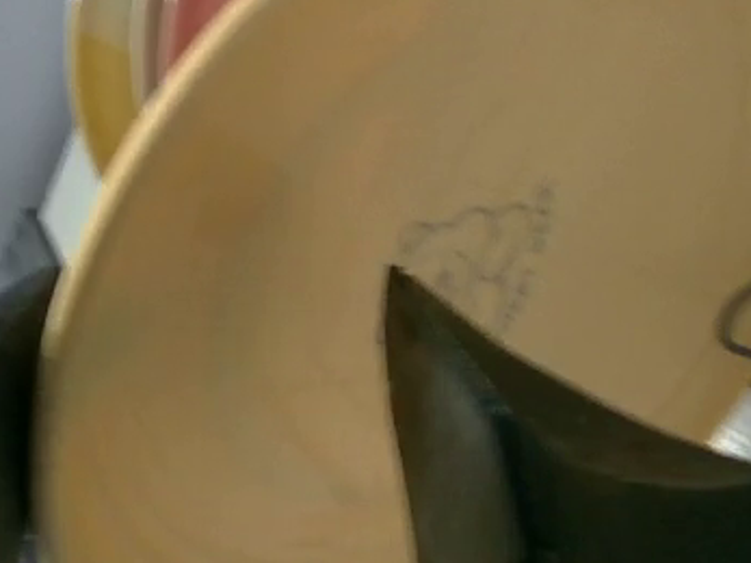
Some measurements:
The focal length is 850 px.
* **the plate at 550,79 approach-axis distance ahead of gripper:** 0.04 meters
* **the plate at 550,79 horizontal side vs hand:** right
